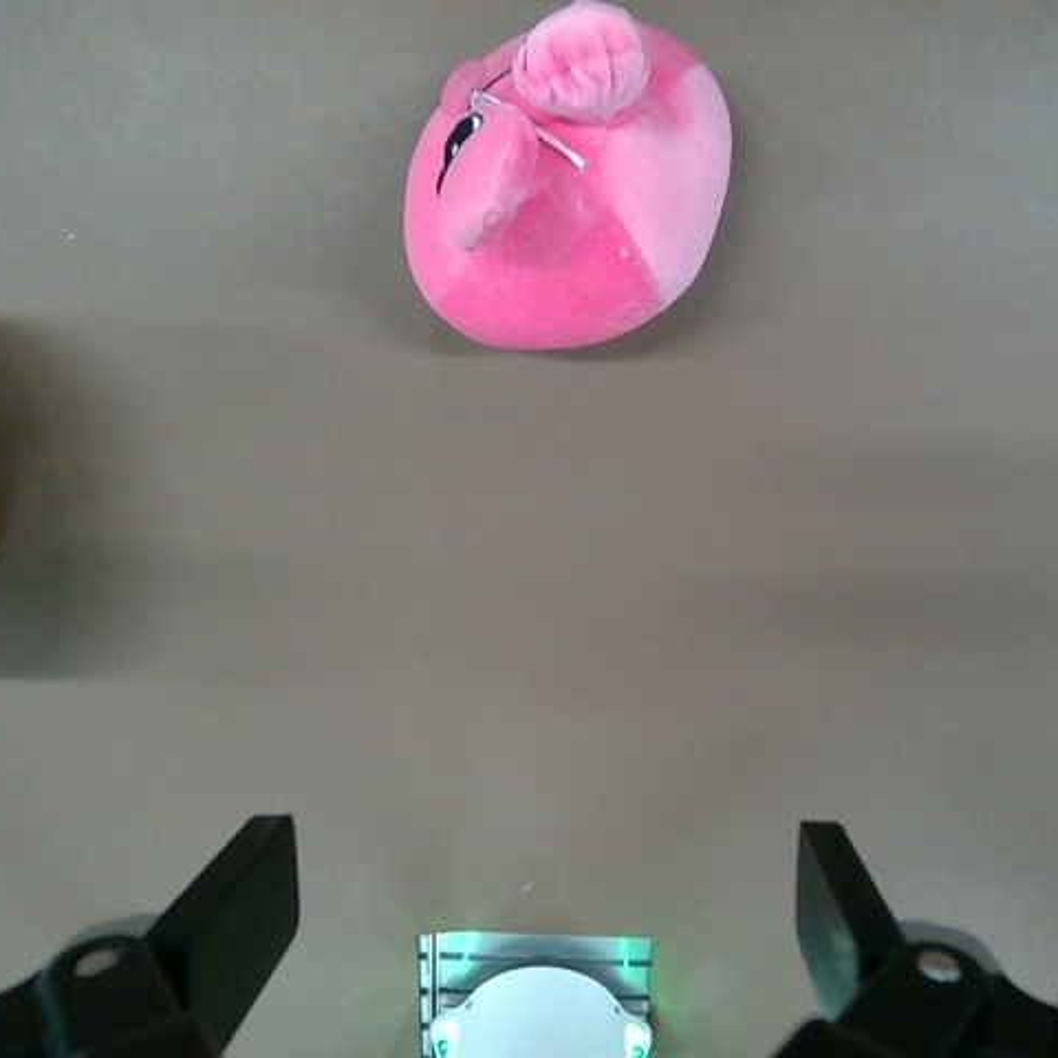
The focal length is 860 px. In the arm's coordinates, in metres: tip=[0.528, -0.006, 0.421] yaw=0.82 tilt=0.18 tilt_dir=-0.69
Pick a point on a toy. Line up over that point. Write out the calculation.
Toy: at (569, 166)
Spot straight below the gripper: (581, 436)
Offset right in the picture ≈ 0.000 m
Offset up in the picture ≈ 0.149 m
Picture right, in the arm's axes = (cos(yaw), sin(yaw)) = (cos(0.82), sin(0.82)) = (0.682, 0.731)
Picture up, in the arm's axes = (-sin(yaw), cos(yaw)) = (-0.731, 0.682)
Move = offset right × picture right + offset up × picture up = 0.000 × (0.682, 0.731) + 0.149 × (-0.731, 0.682) = (-0.109, 0.102) m
Target = tip + move = (0.528, -0.006) + (-0.109, 0.102) = (0.419, 0.096) m
Distance to move = √((-0.109)² + 0.102²) = 0.149 m
Lined up to begin with (within 0.02 m)? 0.149 ≥ 0.02, so no
